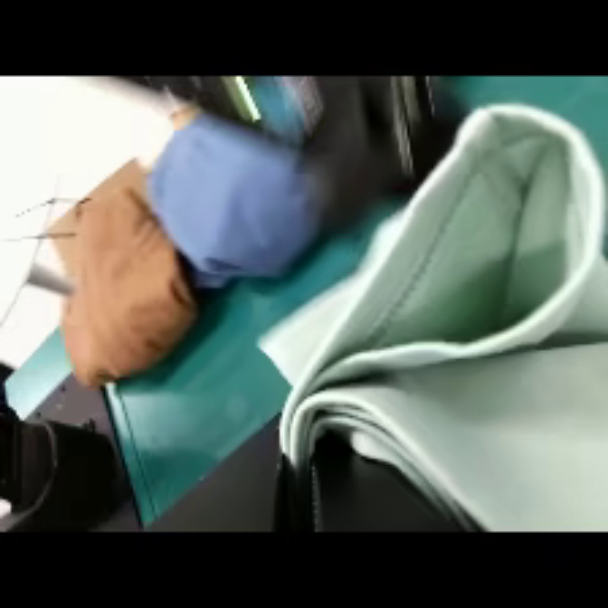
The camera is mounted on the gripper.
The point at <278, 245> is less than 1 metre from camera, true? Yes
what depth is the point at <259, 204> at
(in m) 0.505 metres
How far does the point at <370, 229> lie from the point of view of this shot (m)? 0.514 metres
